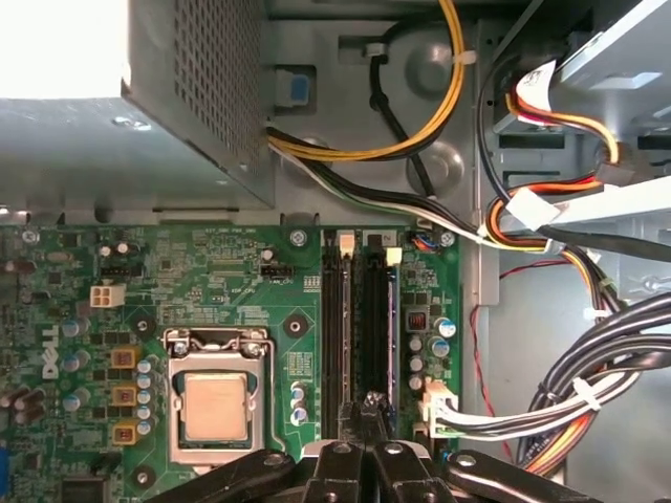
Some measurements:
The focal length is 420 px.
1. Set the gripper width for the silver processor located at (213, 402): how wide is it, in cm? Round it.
It measures about 3 cm.
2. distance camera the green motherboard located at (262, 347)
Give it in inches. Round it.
8 in or so.
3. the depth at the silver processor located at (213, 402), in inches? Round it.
8 in from the camera.
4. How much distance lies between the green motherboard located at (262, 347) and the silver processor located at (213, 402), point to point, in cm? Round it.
About 3 cm apart.
